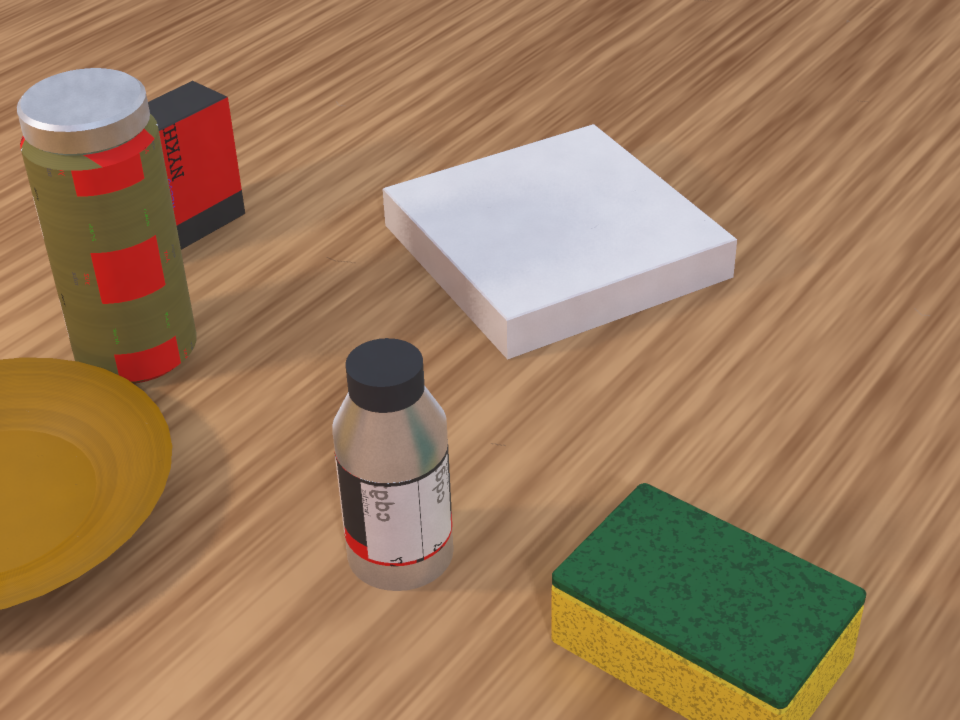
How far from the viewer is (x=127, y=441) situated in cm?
66.7

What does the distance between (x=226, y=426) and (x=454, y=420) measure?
0.357 feet

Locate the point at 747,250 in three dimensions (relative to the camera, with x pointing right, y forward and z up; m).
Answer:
(0.147, 0.796, 0.060)

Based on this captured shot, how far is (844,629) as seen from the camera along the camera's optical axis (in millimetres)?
541

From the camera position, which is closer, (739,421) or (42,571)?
(42,571)

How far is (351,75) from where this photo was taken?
3.171ft

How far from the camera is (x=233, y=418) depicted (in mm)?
697

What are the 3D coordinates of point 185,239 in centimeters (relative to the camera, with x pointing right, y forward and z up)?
(-16.4, 80.8, 6.7)

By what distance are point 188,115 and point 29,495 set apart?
0.758ft

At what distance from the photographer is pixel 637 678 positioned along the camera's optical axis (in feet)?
1.832

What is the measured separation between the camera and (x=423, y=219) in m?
0.781

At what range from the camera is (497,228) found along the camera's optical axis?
2.535 ft

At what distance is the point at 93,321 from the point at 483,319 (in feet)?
0.628

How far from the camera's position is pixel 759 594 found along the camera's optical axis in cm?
54.9

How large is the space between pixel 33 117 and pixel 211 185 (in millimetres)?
180

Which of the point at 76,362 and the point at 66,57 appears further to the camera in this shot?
the point at 66,57

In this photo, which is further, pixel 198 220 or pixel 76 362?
pixel 198 220
